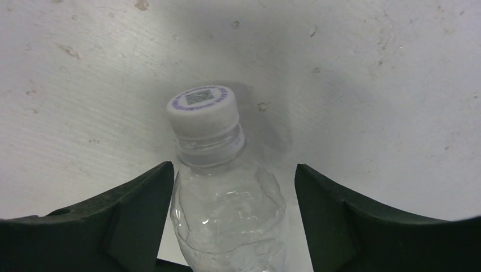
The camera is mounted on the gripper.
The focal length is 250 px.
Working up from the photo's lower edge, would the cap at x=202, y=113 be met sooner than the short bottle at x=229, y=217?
No.

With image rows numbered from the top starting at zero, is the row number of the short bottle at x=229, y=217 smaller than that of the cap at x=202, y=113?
No.

